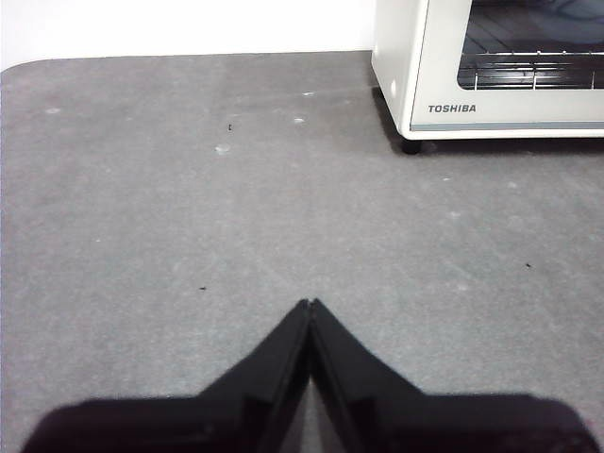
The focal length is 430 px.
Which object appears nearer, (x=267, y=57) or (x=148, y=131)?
(x=148, y=131)

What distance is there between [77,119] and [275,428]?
49.8cm

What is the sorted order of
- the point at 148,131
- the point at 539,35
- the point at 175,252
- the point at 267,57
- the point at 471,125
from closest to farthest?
the point at 175,252 → the point at 539,35 → the point at 471,125 → the point at 148,131 → the point at 267,57

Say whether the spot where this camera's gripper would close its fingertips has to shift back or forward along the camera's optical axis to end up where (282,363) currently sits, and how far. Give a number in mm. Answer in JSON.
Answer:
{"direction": "back", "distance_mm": 33}

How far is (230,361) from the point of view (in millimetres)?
231

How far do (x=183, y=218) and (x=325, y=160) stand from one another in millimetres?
145

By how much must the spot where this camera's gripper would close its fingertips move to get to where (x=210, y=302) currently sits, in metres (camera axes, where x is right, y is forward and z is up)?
(-0.062, 0.142, -0.017)

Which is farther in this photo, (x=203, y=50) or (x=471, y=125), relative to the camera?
(x=203, y=50)

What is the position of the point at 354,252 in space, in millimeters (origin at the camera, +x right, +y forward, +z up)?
(32, 302, -18)

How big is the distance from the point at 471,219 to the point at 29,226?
337mm

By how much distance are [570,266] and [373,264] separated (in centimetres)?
13.2

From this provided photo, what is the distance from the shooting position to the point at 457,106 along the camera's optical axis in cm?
36.9

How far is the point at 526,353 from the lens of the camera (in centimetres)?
23.5

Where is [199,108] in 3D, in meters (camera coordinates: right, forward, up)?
(-0.128, 0.504, 0.140)

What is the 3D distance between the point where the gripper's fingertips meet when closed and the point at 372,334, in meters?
0.131

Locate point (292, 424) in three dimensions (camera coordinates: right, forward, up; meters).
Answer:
(-0.004, 0.093, -0.043)

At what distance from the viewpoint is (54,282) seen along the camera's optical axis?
0.914ft

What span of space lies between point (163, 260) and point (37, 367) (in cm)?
9.6

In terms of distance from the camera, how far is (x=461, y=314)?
25.7 centimetres

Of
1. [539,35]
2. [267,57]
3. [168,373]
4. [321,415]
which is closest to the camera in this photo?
[321,415]

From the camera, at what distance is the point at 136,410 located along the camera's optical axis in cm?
5.6

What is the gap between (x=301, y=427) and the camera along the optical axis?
20.3cm

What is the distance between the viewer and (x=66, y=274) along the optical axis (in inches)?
11.22

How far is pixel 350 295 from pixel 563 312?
127 mm

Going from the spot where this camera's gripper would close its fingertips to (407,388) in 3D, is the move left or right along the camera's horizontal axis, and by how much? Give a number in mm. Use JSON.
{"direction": "right", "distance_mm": 18}

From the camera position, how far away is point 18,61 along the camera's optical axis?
0.650m

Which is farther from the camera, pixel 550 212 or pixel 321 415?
pixel 550 212
